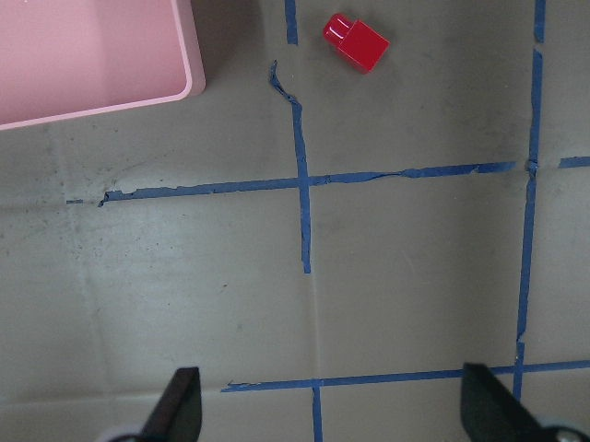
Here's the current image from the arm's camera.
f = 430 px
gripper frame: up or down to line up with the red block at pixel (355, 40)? Up.
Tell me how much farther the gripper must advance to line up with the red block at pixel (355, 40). 24.7 centimetres.
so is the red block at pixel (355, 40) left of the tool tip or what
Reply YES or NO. NO.
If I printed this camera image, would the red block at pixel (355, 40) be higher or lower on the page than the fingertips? Higher.
